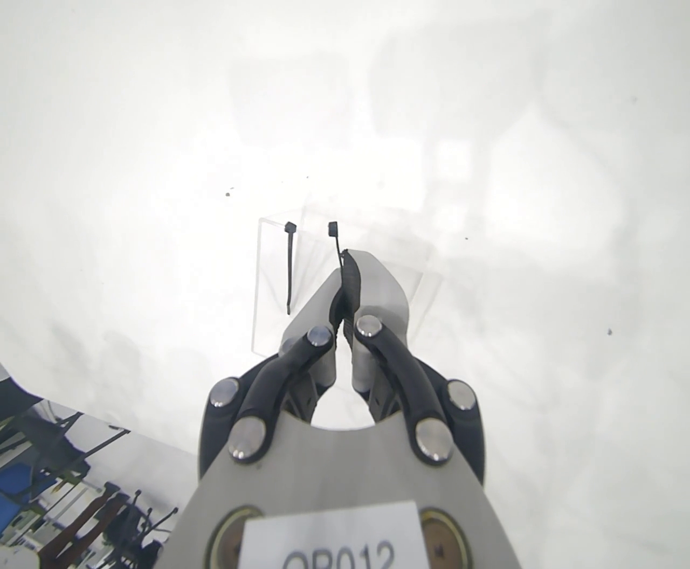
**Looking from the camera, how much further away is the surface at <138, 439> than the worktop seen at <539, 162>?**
~2.166 meters

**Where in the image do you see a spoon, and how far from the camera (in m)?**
There isn't a spoon in this view.

